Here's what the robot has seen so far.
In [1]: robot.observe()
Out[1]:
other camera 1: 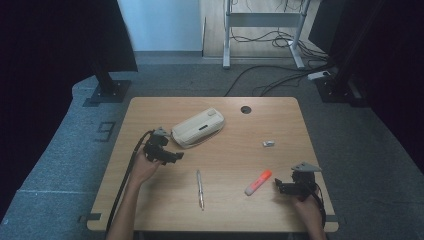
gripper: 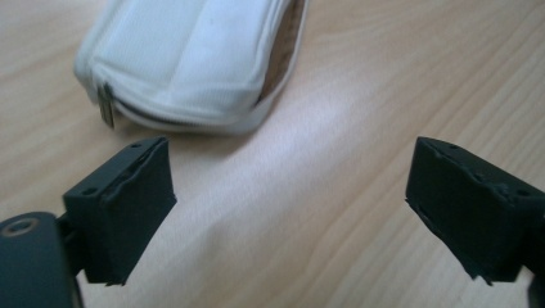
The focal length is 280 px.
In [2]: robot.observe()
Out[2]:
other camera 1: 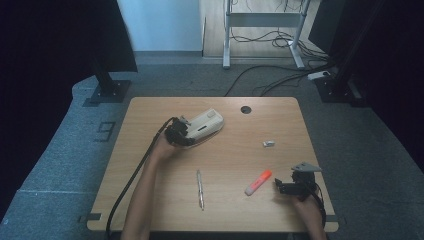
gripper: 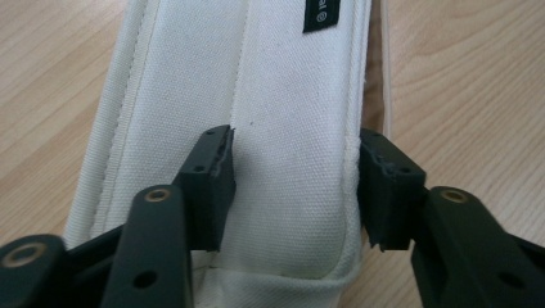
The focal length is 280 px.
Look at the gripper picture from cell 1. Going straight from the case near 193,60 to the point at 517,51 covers 26 centimetres.
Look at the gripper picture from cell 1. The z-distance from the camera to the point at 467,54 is 23 centimetres.
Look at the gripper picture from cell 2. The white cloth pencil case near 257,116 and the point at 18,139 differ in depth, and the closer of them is the white cloth pencil case near 257,116.
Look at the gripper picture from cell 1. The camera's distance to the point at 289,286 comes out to 15 centimetres.
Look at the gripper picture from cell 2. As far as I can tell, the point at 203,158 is 8 centimetres from the camera.
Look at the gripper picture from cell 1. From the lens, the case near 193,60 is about 15 centimetres away.
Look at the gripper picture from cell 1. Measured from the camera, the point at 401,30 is 23 centimetres away.
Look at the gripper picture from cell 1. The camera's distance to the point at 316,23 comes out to 22 centimetres.
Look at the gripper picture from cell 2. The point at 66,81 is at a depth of 14 centimetres.
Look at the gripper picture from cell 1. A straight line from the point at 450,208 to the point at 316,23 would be 19 centimetres long.
